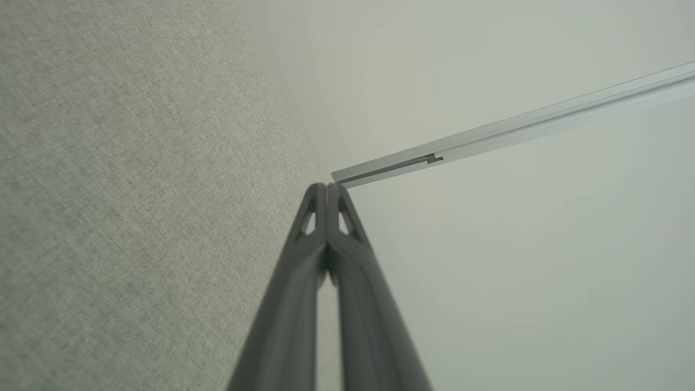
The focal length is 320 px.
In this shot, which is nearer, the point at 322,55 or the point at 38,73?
the point at 38,73

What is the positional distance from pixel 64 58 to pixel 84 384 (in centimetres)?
15.1

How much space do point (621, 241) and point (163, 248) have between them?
2.945 feet

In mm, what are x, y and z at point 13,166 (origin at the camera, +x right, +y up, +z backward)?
(-135, 11, -119)

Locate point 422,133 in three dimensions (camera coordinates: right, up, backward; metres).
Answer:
(0.162, 0.136, -0.700)

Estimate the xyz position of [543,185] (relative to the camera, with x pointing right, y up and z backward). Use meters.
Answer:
(0.425, 0.021, -0.710)

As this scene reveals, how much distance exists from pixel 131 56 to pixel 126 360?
0.167m

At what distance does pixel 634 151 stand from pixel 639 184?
77 millimetres

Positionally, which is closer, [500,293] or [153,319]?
[153,319]

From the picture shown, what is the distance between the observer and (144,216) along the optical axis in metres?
0.167

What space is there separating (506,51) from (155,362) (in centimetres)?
68.2

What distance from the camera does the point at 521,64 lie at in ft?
1.965

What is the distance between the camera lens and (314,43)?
2.067 ft

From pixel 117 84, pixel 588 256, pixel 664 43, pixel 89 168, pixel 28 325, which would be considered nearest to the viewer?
pixel 28 325

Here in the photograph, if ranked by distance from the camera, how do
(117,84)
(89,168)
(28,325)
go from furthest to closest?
(117,84)
(89,168)
(28,325)

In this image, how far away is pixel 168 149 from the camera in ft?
0.626

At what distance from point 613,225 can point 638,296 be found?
0.197 m

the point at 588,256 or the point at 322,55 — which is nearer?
the point at 322,55

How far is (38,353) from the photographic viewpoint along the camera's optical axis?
0.116m

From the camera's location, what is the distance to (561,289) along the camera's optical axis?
2.665ft

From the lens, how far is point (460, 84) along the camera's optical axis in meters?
0.634

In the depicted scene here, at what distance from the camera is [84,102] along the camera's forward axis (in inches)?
5.91

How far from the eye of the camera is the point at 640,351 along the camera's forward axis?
81.0 centimetres
